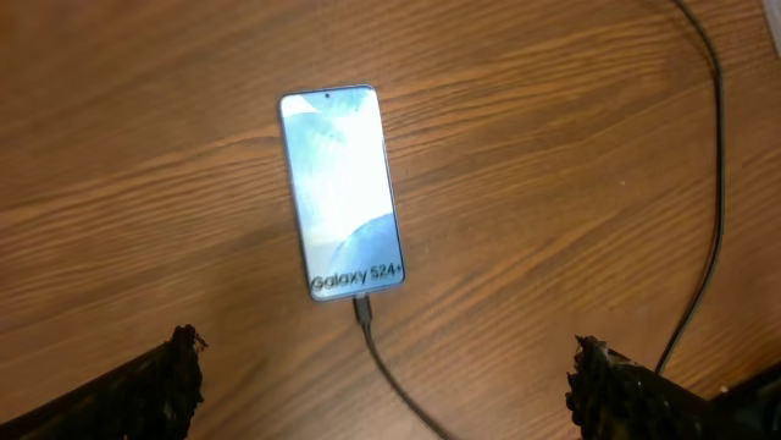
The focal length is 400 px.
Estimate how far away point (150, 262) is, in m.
0.284
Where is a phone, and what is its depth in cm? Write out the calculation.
Position in the image: (332, 122)
Opposite edges: (326, 89), (358, 293)
Span in the image = sqrt((358 - 326)^2 + (293 - 89)^2) = 206 px
Real span ≈ 15.7 cm
Distance = focal length * real span / span in the image = 400 * 15.7 / 206 = 30.5 cm
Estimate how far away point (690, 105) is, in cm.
37.8
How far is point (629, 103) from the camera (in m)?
0.364
